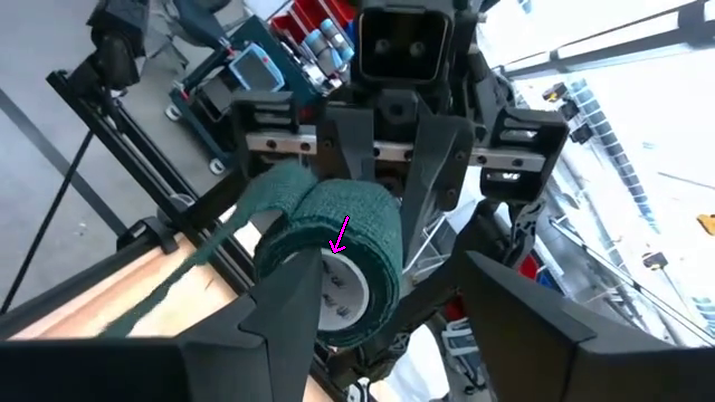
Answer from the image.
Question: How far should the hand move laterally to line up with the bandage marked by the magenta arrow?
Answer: Left by 1.8 centimetres.

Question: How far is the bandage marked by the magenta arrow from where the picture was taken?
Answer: 10.7 centimetres.

